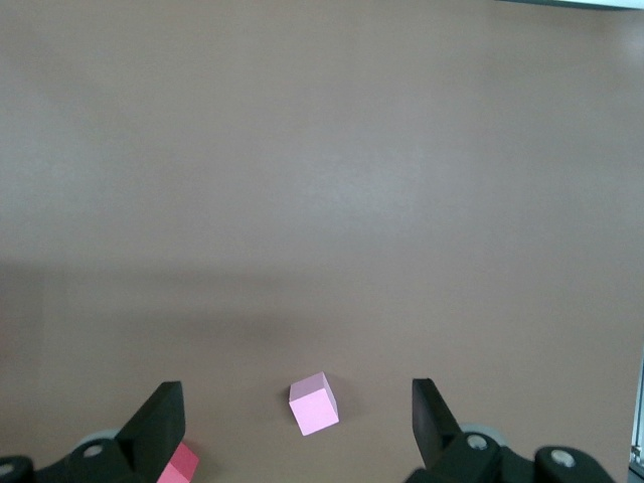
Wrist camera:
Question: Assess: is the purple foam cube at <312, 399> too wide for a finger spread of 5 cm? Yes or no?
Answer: Yes.

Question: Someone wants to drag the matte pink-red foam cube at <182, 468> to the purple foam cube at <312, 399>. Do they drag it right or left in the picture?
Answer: Right.

